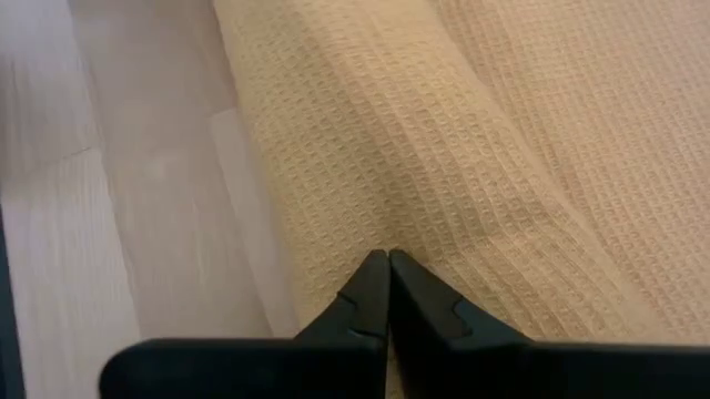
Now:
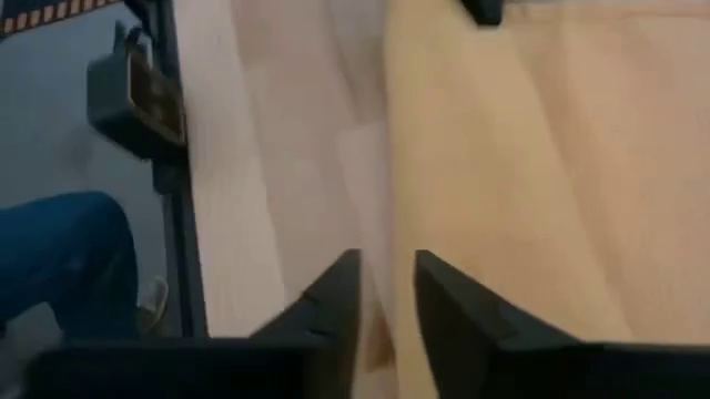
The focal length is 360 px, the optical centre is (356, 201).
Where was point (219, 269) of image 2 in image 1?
[52, 311]
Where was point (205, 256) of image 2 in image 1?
[31, 293]
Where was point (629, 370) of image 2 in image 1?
on the gripper
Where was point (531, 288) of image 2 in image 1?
hidden
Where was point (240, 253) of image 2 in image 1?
[83, 285]
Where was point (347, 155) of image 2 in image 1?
[233, 136]
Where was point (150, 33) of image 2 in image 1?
out of view
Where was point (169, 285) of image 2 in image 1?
out of view
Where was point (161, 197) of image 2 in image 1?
out of view
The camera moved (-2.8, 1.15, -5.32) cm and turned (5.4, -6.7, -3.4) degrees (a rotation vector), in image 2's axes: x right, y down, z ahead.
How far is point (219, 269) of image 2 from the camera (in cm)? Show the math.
Same point in image 1: (52, 311)
Lens distortion: small
Corrected for the turn = (52, 311) rotated by (-5.4, 6.7, 3.4) degrees = (104, 322)
Parallax in x = 104 - 219 = -115 px
Pixels from centre = 104 - 356 = -252 px
Depth = (focal length * move right - pixels from centre * move ahead) / parallax = (360 * (-2.8) - (-252) * (-5.32)) / (-115) = (-1008 - 1340.64) / (-115) = -2348.64 / (-115) = 20.4 cm
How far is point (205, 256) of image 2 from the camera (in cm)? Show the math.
Same point in image 1: (31, 293)
Lens distortion: small
Corrected for the turn = (31, 293) rotated by (-5.4, 6.7, 3.4) degrees = (88, 303)
Parallax in x = 88 - 205 = -117 px
Pixels from centre = 88 - 356 = -268 px
Depth = (focal length * move right - pixels from centre * move ahead) / parallax = (360 * (-2.8) - (-268) * (-5.32)) / (-117) = (-1008 - 1425.76) / (-117) = -2433.76 / (-117) = 20.8 cm
